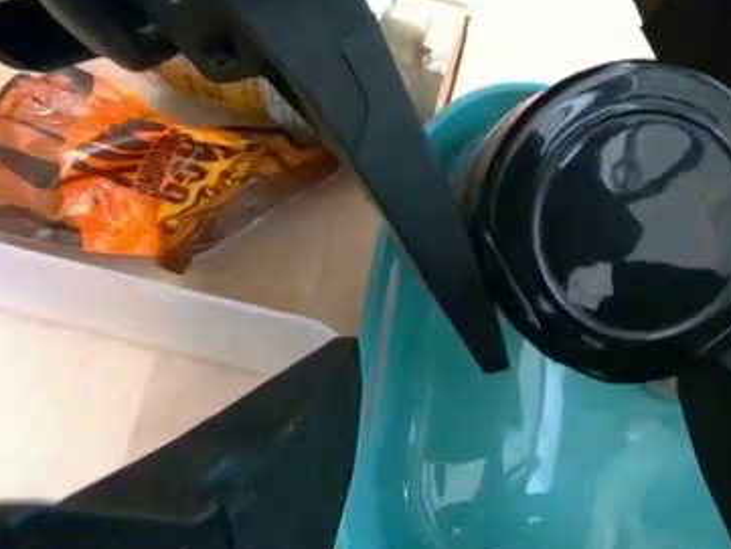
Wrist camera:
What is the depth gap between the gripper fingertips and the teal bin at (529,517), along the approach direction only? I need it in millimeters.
78 mm ahead.
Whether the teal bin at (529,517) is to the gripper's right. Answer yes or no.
Yes.
